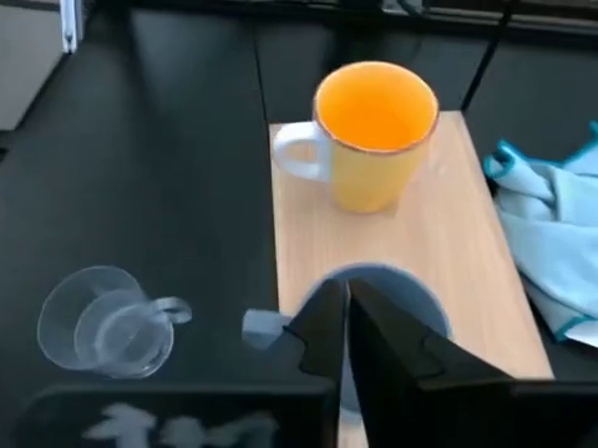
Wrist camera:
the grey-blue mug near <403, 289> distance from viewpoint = 23.6 cm
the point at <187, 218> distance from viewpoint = 41.2 cm
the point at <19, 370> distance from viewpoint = 34.5 cm
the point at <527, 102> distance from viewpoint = 47.8 cm
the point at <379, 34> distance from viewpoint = 54.4 cm
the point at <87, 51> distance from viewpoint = 53.5 cm
